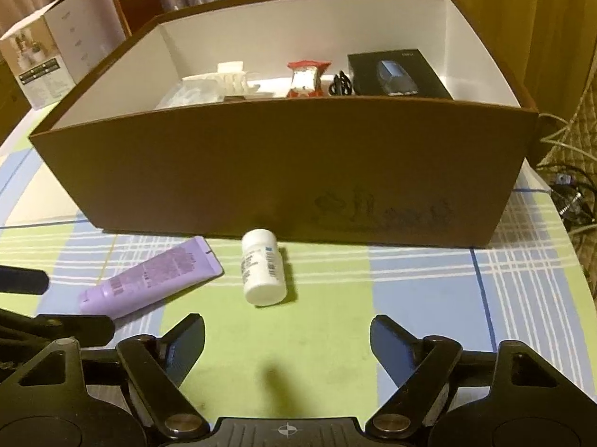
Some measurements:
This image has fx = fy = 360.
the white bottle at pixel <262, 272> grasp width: 1.1 inches.
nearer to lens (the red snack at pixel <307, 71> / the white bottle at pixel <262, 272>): The white bottle.
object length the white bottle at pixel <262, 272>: 2.1 inches.
